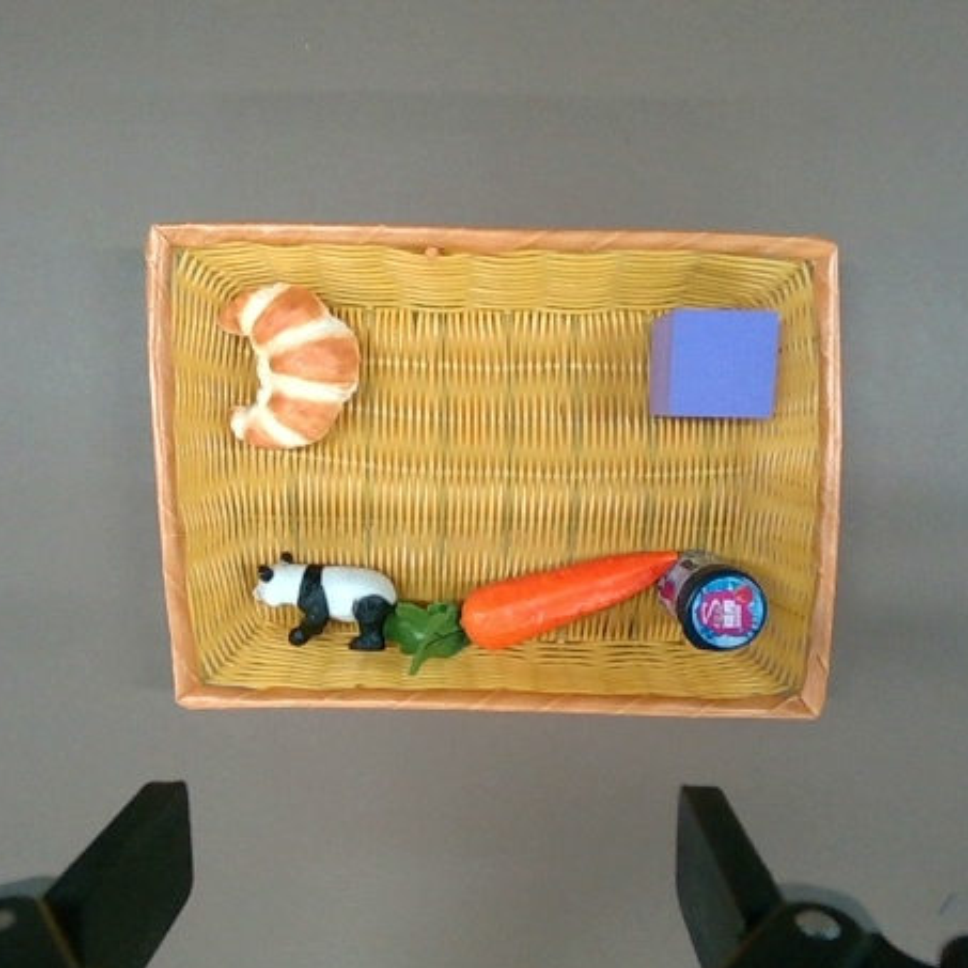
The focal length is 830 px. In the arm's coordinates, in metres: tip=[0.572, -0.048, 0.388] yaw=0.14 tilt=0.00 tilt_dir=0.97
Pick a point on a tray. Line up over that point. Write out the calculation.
Tray: pixel (163, 473)
Where the gripper would land: (469, 566)
Offset right in the image ≈ -0.176 m
Offset up in the image ≈ 0.067 m
Image right, in the arm's axes = (cos(yaw), sin(yaw)) = (cos(0.14), sin(0.14)) = (0.990, 0.140)
Image up, in the arm's axes = (-sin(yaw), cos(yaw)) = (-0.140, 0.990)
Move = offset right × image right + offset up × image up = -0.176 × (0.990, 0.140) + 0.067 × (-0.140, 0.990) = (-0.184, 0.042) m
New position = tip + move = (0.572, -0.048) + (-0.184, 0.042) = (0.388, -0.006) m
Length of the move = √((-0.184)² + 0.042²) = 0.189 m
Already lined up (within 0.02 m)? 0.189 ≥ 0.02, so no
